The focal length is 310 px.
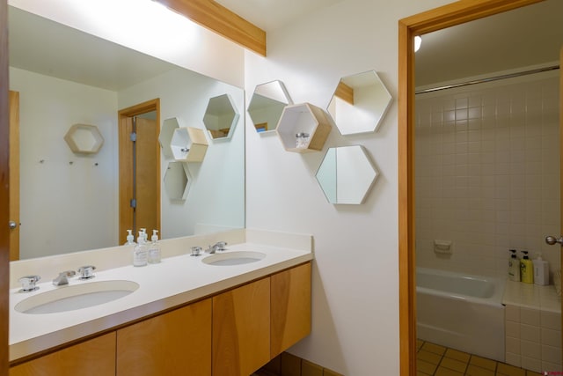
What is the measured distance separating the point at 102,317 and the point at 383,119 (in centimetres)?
147

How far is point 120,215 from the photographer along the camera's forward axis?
5.24 ft

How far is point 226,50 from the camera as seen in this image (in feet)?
6.85

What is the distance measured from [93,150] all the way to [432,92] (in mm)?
2821

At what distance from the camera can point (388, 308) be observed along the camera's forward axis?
5.24ft

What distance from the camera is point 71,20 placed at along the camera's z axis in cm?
137

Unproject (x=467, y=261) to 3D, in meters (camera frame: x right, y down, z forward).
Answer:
(1.75, 0.69, 2.90)

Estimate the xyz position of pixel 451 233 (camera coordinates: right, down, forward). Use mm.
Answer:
(1650, 443, 2992)

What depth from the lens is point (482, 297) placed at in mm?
2664

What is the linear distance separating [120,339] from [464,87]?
10.6 ft

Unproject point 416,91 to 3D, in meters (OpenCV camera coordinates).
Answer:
(1.30, -0.93, 2.97)

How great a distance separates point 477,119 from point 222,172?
7.80ft

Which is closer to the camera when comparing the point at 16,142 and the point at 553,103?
the point at 16,142

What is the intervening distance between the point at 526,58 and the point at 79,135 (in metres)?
3.15

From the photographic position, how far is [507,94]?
2.70 m

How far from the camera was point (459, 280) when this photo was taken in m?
2.88

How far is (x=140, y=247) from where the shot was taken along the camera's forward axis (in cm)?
154

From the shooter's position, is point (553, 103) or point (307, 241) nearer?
point (307, 241)

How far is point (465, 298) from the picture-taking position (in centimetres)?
231

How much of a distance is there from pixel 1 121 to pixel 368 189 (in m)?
1.49

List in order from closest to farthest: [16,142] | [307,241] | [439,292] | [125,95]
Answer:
[16,142]
[125,95]
[307,241]
[439,292]

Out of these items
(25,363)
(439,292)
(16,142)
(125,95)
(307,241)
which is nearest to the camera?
(25,363)
